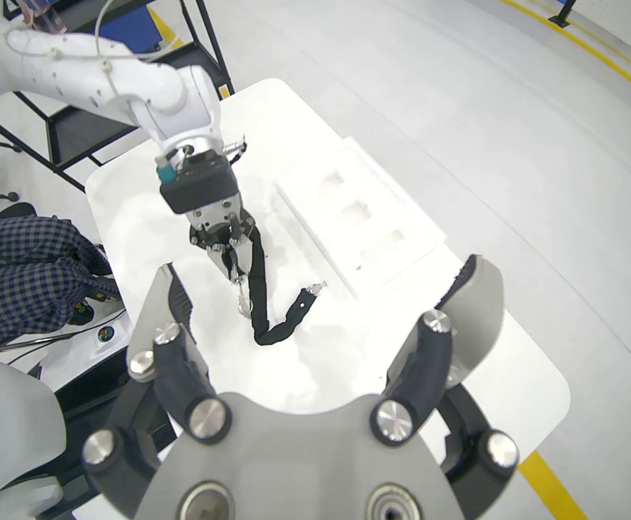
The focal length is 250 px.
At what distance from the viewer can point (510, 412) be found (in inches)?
15.59

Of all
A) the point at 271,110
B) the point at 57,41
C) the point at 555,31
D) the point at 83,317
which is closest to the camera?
the point at 57,41

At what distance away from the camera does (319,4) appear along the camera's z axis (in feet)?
5.57

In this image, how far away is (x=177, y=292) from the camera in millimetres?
104

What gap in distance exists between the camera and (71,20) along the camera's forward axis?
0.61 m

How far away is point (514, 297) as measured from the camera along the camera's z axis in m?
1.03

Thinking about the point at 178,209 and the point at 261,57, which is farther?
the point at 261,57

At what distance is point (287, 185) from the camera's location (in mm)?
511

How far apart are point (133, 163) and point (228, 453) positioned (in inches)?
29.56

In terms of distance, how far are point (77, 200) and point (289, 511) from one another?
182.0 centimetres

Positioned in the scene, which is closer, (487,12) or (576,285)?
(576,285)

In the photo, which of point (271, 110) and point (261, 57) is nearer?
point (271, 110)

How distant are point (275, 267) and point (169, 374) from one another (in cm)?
42.7

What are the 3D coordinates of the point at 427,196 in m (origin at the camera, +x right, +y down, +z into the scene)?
(0.543, -0.310, 1.191)

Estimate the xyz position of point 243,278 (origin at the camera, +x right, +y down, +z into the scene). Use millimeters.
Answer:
(-99, 25, 330)

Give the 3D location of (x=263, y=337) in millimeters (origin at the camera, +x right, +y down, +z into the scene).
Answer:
(-94, 136, 437)

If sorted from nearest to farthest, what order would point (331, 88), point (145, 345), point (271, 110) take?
1. point (145, 345)
2. point (271, 110)
3. point (331, 88)

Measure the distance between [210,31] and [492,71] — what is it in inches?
66.37

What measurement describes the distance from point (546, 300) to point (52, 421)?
158.7cm

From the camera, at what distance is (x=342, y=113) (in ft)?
4.47

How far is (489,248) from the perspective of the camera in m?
1.10

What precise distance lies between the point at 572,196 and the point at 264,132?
155.2 centimetres

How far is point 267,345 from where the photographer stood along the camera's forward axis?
1.472ft
